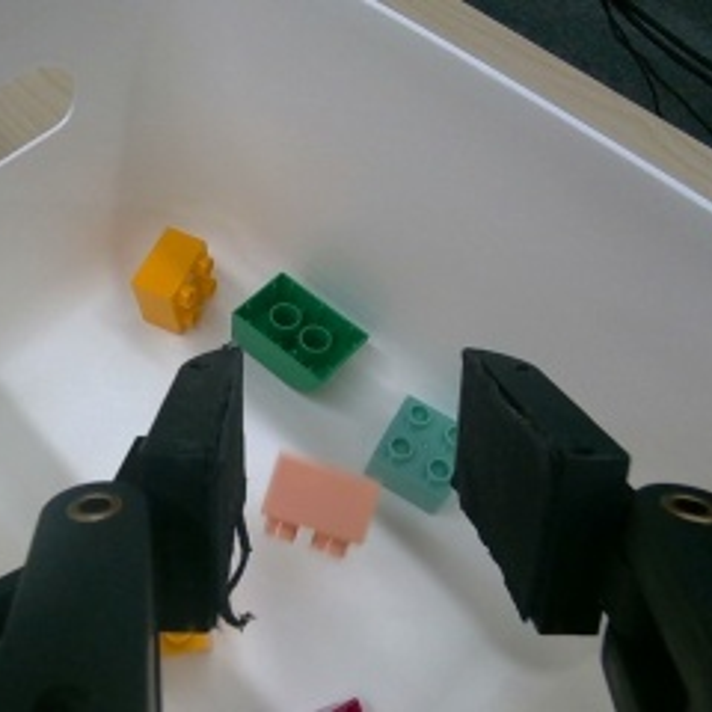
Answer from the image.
Tell me if the orange brick at column 176, row 274 is wider than 8 centimeters.
No
Estimate the true distance between the green brick at column 301, row 333 and the orange brick at column 176, row 274. Report lengths in centimeters.
5.6
between the mint brick at column 416, row 446 and the white bin which is further from camera
mint brick
Please give distance of the mint brick at column 416, row 446 from the white bin at column 591, row 241. Report lengths in centimeters.
10.2
